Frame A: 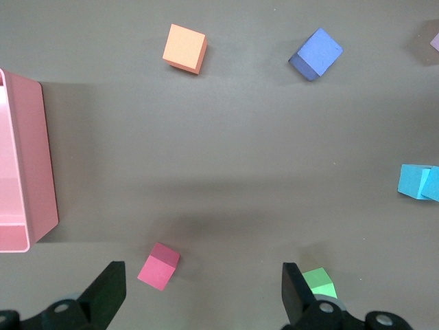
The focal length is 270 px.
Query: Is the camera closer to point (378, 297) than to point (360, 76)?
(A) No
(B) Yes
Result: (A)
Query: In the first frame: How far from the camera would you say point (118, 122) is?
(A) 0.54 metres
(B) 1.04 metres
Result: (A)
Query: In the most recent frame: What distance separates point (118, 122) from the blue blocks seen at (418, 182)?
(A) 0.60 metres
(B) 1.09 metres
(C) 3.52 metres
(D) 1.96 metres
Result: (A)
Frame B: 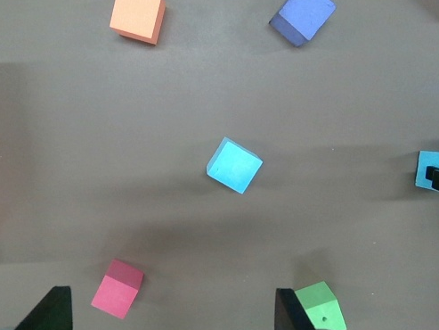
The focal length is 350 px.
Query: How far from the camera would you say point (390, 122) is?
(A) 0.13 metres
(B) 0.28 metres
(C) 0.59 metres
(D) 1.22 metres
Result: (C)
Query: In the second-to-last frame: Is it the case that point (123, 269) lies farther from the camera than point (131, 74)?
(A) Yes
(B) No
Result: (B)
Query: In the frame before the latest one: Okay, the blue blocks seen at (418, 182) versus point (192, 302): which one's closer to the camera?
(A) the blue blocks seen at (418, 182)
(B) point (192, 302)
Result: (A)
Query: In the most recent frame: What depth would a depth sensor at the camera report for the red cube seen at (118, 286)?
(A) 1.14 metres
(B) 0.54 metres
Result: (B)
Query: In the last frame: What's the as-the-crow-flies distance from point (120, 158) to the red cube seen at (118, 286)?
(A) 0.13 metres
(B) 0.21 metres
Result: (B)
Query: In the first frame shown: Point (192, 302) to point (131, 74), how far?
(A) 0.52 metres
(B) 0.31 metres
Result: (A)
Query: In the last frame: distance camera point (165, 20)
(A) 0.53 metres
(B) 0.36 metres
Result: (A)
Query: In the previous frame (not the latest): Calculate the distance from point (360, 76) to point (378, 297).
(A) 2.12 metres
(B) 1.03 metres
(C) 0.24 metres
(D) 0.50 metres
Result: (D)
